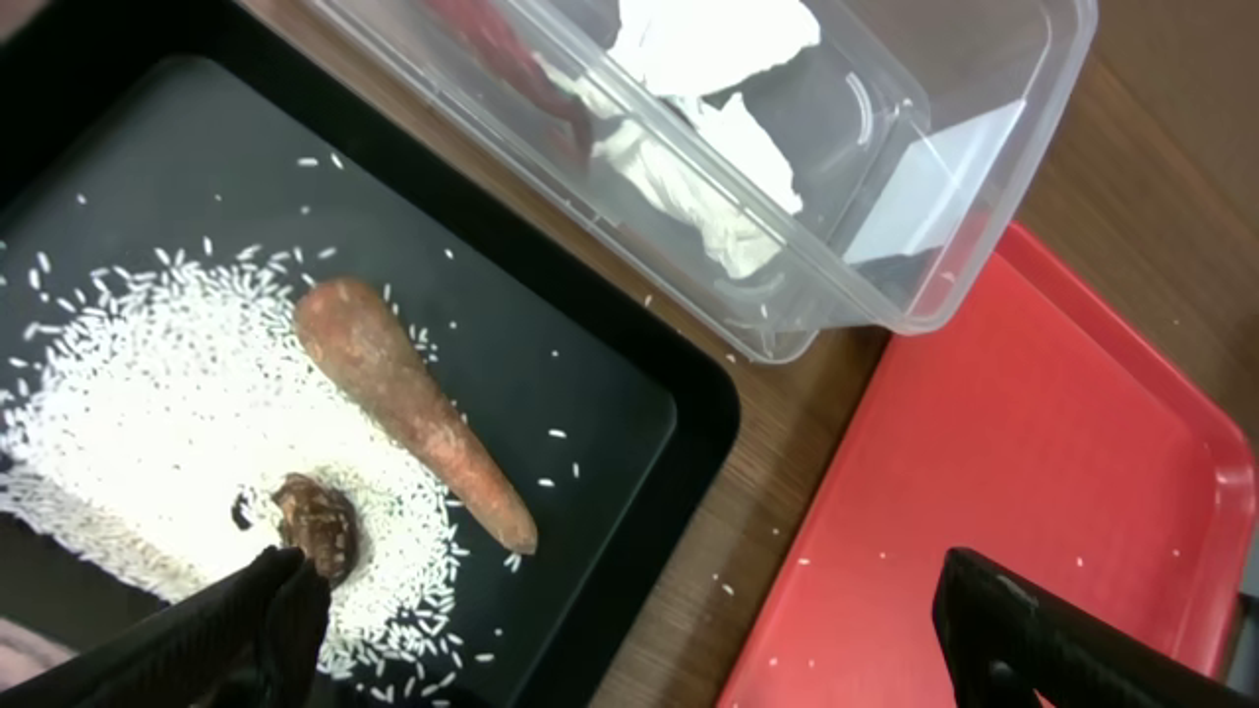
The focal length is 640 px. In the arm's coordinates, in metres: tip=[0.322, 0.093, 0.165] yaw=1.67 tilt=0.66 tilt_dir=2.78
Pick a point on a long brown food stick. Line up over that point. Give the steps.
Long brown food stick: pixel (351, 335)
Spot straight below the gripper: (490, 491)
Error right in the picture ≈ -0.051 m
Error up in the picture ≈ 0.054 m
Picture right, in the arm's axes = (cos(yaw), sin(yaw)) = (cos(1.67), sin(1.67)) = (-0.099, 0.995)
Picture up, in the arm's axes = (-sin(yaw), cos(yaw)) = (-0.995, -0.099)
Move = error right · picture right + error up · picture up = -0.051 · (-0.099, 0.995) + 0.054 · (-0.995, -0.099) = (-0.049, -0.056) m
Goal = tip + move = (0.322, 0.093) + (-0.049, -0.056) = (0.273, 0.037) m
Distance to move = √((-0.049)² + (-0.056)²) = 0.074 m
Already lined up (within 0.02 m)? 0.074 ≥ 0.02, so no
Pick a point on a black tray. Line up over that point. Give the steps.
Black tray: pixel (168, 111)
Spot straight below the gripper: (490, 491)
Error right in the picture ≈ -0.120 m
Error up in the picture ≈ 0.137 m
Picture right, in the arm's axes = (cos(yaw), sin(yaw)) = (cos(1.67), sin(1.67)) = (-0.099, 0.995)
Picture up, in the arm's axes = (-sin(yaw), cos(yaw)) = (-0.995, -0.099)
Move = error right · picture right + error up · picture up = -0.120 · (-0.099, 0.995) + 0.137 · (-0.995, -0.099) = (-0.124, -0.133) m
Goal = tip + move = (0.322, 0.093) + (-0.124, -0.133) = (0.198, -0.040) m
Distance to move = √((-0.124)² + (-0.133)²) = 0.182 m
Already lined up (within 0.02 m)? 0.182 ≥ 0.02, so no
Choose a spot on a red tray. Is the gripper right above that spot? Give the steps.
Red tray: pixel (1037, 451)
Spot straight below the gripper: (490, 491)
Error right in the picture ≈ 0.311 m
Error up in the picture ≈ 0.015 m
Picture right, in the arm's axes = (cos(yaw), sin(yaw)) = (cos(1.67), sin(1.67)) = (-0.099, 0.995)
Picture up, in the arm's axes = (-sin(yaw), cos(yaw)) = (-0.995, -0.099)
Move = error right · picture right + error up · picture up = 0.311 · (-0.099, 0.995) + 0.015 · (-0.995, -0.099) = (-0.046, 0.308) m
Goal = tip + move = (0.322, 0.093) + (-0.046, 0.308) = (0.276, 0.401) m
Distance to move = √((-0.046)² + 0.308²) = 0.311 m
Lined up (within 0.02 m)? 0.311 ≥ 0.02, so no
